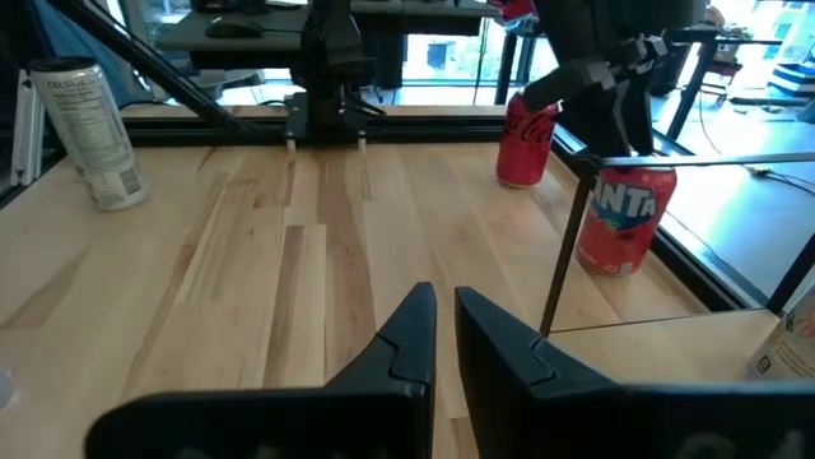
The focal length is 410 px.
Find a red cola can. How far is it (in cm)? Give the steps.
Pixel: (527, 125)
Edges: (502, 136), (549, 147)
Apparent span = sqrt((549 - 502)^2 + (147 - 136)^2) = 48 px
True span ≈ 6.3 cm
Depth = focal length * true span / apparent span = 410 * 6.3 / 48 = 53.8 cm
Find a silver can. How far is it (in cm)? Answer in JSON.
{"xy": [69, 80], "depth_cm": 38.8}
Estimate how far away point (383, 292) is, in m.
0.391
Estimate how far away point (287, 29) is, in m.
1.019
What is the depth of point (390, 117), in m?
0.713
